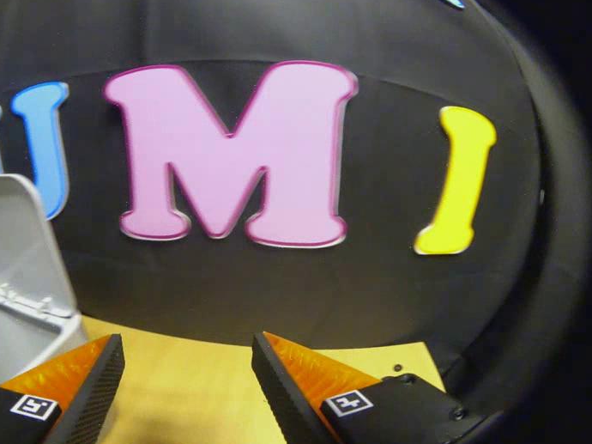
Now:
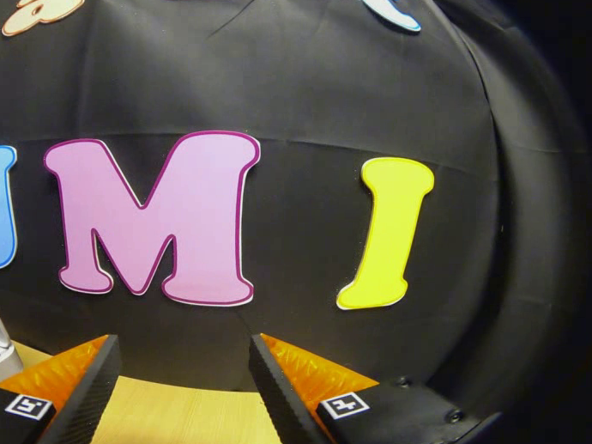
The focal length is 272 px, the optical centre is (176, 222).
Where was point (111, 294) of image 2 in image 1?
[185, 239]
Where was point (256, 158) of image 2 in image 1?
[353, 90]
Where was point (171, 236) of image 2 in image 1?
[262, 168]
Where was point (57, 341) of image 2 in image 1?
[116, 301]
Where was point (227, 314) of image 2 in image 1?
[314, 258]
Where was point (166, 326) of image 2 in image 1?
[246, 273]
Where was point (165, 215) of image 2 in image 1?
[256, 144]
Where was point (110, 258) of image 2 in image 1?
[187, 197]
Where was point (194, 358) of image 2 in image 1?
[269, 310]
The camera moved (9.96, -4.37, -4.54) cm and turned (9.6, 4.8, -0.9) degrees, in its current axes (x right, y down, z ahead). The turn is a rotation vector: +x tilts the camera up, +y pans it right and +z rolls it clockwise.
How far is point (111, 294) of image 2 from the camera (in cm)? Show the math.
Same point in image 1: (185, 239)
Lens distortion: too large to triangulate
Depth by eye ≈ 48.2 cm
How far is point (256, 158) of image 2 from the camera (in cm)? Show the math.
Same point in image 1: (353, 90)
Lens distortion: too large to triangulate
Depth by eye ≈ 37.5 cm
